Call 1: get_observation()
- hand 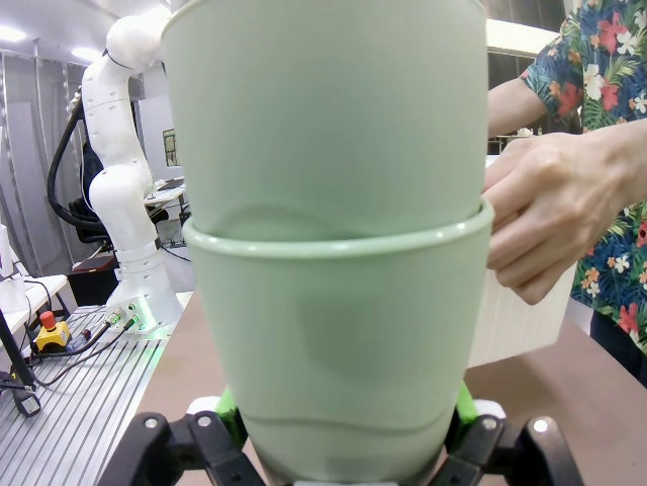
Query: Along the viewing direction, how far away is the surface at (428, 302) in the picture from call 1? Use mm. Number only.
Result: 65
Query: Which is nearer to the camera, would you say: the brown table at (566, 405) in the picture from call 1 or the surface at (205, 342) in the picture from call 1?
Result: brown table at (566, 405) in the picture from call 1
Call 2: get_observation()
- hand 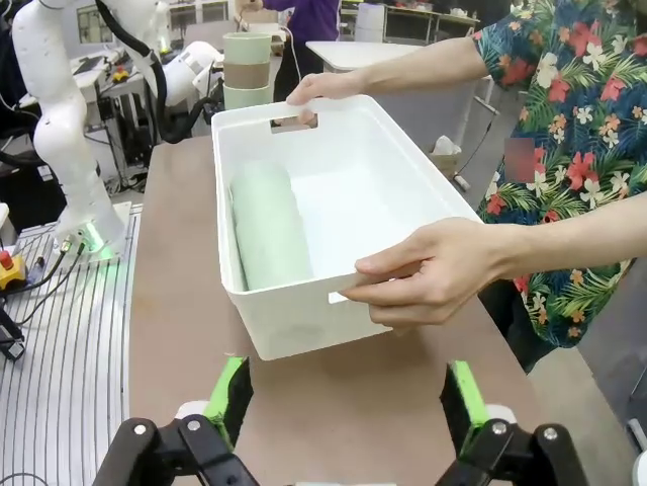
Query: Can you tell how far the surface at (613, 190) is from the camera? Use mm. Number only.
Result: 417
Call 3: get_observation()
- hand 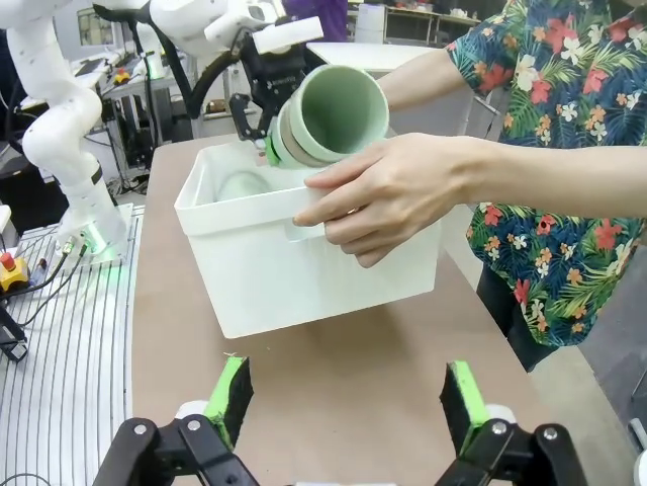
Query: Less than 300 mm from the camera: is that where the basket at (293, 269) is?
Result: No.
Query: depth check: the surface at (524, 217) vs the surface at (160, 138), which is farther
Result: surface at (160, 138)
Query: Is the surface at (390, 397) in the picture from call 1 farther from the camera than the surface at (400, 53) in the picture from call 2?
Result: No.
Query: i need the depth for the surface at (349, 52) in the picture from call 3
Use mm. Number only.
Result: 1909
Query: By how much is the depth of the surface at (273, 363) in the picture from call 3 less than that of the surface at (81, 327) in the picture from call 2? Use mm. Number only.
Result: 163
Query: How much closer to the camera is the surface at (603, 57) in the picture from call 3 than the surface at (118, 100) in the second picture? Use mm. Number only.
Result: 1750
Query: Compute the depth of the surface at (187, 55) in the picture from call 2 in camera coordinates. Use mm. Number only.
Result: 738
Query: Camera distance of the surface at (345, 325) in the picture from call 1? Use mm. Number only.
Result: 64
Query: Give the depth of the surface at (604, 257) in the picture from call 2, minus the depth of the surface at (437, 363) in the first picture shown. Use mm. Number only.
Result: 236
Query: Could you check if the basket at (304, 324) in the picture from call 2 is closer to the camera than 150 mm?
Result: No.
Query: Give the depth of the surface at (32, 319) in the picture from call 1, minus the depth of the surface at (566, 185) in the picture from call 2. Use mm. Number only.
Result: 234
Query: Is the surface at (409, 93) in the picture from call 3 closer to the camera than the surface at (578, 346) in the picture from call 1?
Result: No.
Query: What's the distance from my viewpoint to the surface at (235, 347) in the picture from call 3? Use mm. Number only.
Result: 536
